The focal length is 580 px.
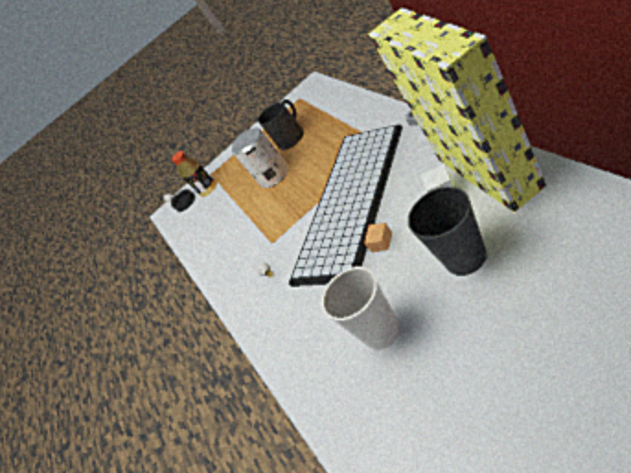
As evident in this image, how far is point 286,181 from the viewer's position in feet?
3.907

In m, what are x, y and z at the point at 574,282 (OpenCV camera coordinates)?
(0.321, 0.057, 0.703)

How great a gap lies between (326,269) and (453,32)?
1.369 feet

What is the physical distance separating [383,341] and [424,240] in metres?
0.149

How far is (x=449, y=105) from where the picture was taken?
73.5 cm

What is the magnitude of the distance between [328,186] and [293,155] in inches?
7.97

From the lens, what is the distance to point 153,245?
2.799 meters

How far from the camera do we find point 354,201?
3.302 feet

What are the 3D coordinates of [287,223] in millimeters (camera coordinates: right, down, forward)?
(-52, -25, 1094)

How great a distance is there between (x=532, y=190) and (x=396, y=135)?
0.327 m

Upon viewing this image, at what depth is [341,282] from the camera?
792 mm

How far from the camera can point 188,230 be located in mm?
1267

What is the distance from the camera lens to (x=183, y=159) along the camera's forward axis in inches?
49.88

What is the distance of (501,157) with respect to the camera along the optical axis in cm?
75.8

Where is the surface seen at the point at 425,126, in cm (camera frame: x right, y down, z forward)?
(17.6, -17.6, 89.8)

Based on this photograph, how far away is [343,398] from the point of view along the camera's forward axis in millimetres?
782

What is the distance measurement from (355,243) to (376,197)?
0.100 metres
